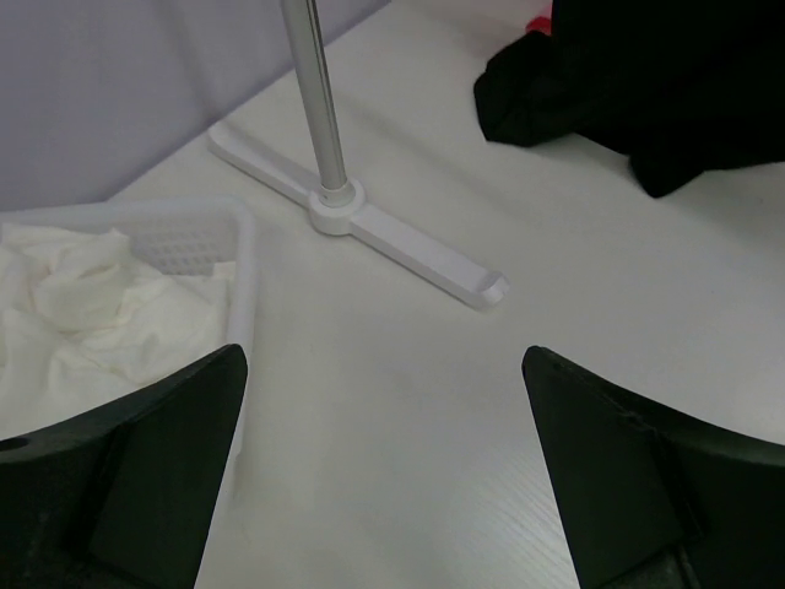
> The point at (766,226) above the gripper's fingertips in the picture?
yes
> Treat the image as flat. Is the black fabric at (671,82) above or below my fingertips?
above
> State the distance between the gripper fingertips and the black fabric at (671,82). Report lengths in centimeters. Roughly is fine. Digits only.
41
